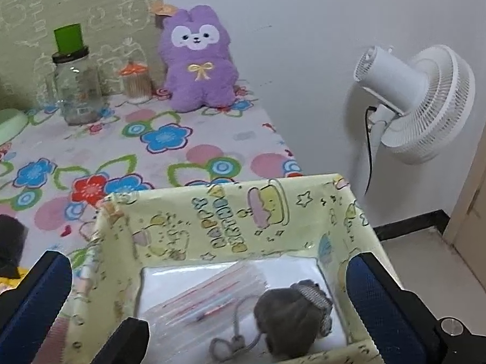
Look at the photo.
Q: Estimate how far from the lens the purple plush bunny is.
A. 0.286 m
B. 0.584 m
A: B.
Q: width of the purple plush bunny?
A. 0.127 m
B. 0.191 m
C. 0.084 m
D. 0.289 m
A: A.
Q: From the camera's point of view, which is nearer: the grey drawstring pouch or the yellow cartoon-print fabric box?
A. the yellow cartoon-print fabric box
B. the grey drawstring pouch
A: B.
